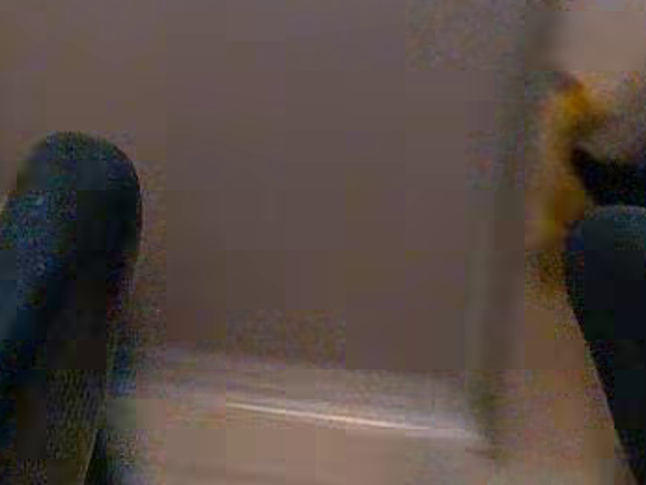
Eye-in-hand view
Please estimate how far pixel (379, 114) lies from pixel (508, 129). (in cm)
In the real scene, pixel (379, 114) and pixel (508, 129) are separated by 13.3 cm, point to point.
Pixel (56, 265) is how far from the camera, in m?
The camera is separated from pixel (56, 265) by 0.074 m.
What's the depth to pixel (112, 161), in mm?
The camera is separated from pixel (112, 161) by 96 mm.
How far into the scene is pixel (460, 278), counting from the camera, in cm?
From the viewpoint of this photo, pixel (460, 278) is 91.0 cm away.
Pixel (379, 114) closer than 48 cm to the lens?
No
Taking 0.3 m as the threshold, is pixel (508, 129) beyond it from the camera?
Yes
